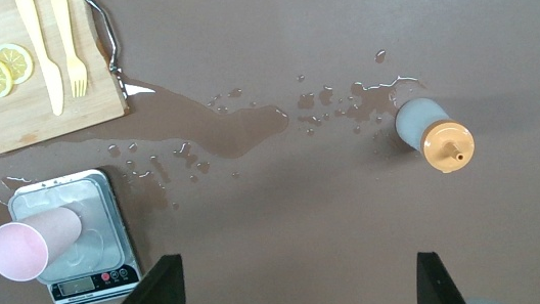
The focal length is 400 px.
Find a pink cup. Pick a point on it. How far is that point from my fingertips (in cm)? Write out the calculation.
Where the fingertips would meet: pixel (301, 258), depth ≈ 16.4 cm
Pink cup: pixel (31, 243), depth ≈ 48.5 cm
Forward = object depth − fingertip depth = 48.5 − 16.4 = 32.1 cm
Right of the fingertips ≈ -35.6 cm
Down from the fingertips ≈ 10.0 cm
Total distance = √(forward² + right² + down²) = √(32.1² + (-35.6)² + 10.0²) = 49.0 cm
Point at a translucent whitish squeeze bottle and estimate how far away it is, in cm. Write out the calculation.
Position in the image: (423, 125)
Edge pixels: (420, 150), (449, 117)
Span in the image = √((449 − 420)² + (150 − 117)²) = 44 px
True span ≈ 4.7 cm
Depth = focal length × true span ÷ span in the image = 400 × 4.7 ÷ 44 = 42.7 cm
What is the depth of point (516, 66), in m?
0.554
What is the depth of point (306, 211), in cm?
59.7
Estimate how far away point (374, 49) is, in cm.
55.8
